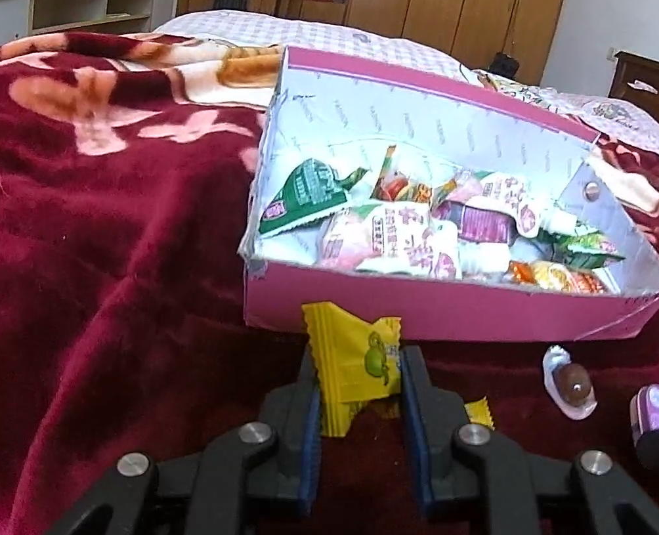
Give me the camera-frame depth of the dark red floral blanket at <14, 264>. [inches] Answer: 6.1
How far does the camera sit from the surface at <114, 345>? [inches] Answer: 6.2
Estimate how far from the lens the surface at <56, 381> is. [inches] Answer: 5.6
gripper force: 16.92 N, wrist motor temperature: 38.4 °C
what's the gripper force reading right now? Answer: the gripper force is 16.92 N.
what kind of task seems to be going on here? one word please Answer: sorting
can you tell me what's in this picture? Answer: a gripper with black fingers is holding a yellow wrapped packet in front of a pink and white box of small snacks or sweets, all on a dark red blanket.
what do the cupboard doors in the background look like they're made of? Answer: brown wood
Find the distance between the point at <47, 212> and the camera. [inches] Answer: 7.1
